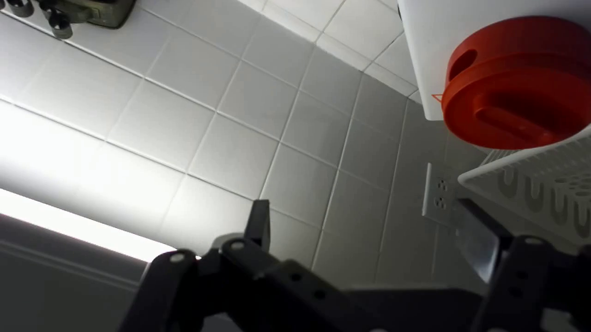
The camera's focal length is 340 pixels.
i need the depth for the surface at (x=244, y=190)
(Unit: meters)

Estimated at 0.497 metres.

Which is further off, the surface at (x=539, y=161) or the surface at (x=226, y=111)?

The more distant is the surface at (x=539, y=161).

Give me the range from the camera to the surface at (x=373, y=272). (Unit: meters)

It's 0.535 metres away.

